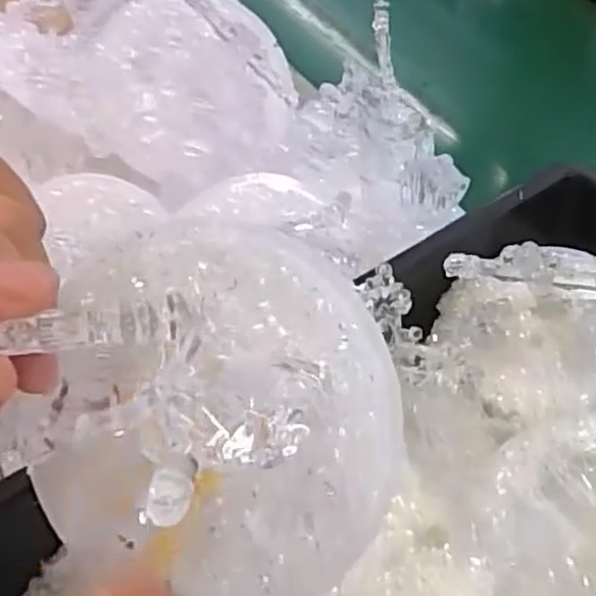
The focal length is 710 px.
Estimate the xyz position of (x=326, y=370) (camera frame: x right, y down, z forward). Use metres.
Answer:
(0.010, 0.023, 0.221)

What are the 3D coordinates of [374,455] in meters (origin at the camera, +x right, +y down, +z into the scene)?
(0.024, 0.048, 0.218)

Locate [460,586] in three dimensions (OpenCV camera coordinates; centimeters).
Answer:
(7.1, 12.3, 29.9)

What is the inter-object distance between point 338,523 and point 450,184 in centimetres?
27.9

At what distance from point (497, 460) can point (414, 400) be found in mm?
104

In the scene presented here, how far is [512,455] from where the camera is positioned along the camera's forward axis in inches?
11.92

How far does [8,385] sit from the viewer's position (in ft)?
0.562

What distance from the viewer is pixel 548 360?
0.365 meters

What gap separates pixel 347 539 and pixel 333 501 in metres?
0.013

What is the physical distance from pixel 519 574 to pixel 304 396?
0.478 feet

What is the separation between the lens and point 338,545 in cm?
22.2

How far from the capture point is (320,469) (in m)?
0.221

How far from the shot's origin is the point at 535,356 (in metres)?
0.368

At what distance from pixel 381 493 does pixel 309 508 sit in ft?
0.074

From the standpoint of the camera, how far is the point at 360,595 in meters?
0.310

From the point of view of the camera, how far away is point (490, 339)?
379 millimetres

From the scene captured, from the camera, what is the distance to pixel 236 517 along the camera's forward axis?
0.229 metres

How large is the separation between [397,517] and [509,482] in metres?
0.060
